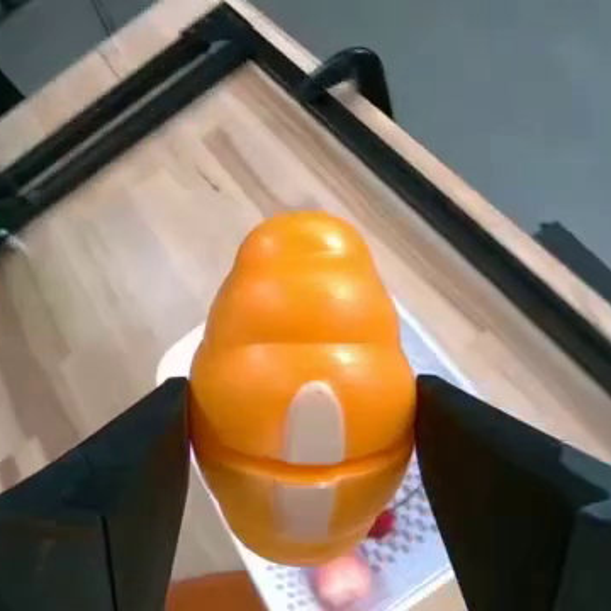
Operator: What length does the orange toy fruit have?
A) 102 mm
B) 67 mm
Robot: B
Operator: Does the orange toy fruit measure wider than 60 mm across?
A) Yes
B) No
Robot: B
